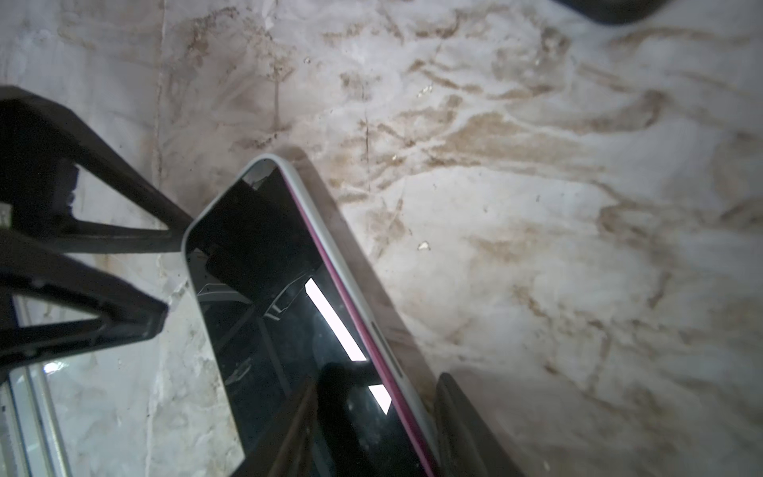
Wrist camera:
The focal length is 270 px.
The hand-frame displacement from the fingertips to the phone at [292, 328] is 3.4 cm to the left, 0.5 cm up and 2.3 cm forward.
